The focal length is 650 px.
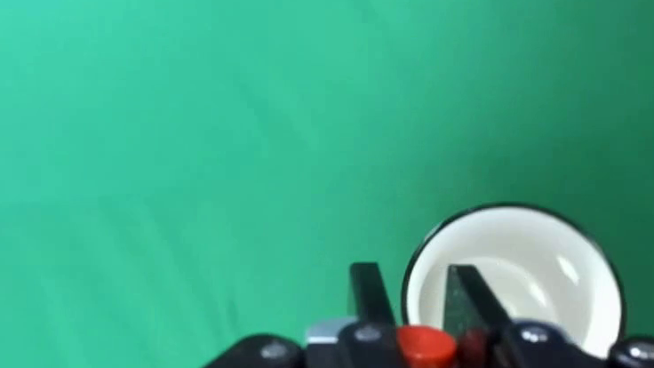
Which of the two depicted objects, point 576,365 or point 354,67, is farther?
point 354,67

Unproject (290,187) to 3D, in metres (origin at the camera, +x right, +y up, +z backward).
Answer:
(-0.023, -0.002, -0.408)

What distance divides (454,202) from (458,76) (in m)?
0.084

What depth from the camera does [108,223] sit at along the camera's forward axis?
0.412 meters

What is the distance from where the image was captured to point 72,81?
450 millimetres

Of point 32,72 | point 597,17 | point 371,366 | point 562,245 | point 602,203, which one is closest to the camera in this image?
point 371,366

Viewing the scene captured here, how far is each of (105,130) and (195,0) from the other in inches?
4.38

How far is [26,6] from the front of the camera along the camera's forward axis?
0.474 m

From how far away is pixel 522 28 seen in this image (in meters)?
0.429

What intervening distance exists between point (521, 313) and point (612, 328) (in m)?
0.040

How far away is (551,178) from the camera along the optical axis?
39.4cm

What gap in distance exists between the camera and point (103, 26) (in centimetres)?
46.2

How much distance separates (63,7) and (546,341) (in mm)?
445

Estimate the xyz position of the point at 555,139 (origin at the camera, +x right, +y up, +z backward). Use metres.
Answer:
(0.137, 0.026, -0.402)

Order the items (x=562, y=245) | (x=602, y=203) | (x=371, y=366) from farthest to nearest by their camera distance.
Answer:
(x=602, y=203) → (x=562, y=245) → (x=371, y=366)

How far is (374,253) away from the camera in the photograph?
0.388 m

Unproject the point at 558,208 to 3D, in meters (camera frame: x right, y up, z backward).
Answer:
(0.135, -0.015, -0.387)

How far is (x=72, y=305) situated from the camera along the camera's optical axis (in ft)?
1.297

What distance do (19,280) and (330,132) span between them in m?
0.219

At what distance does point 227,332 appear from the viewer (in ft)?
1.248

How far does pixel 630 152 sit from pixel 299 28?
0.725ft

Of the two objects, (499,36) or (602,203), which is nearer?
(602,203)
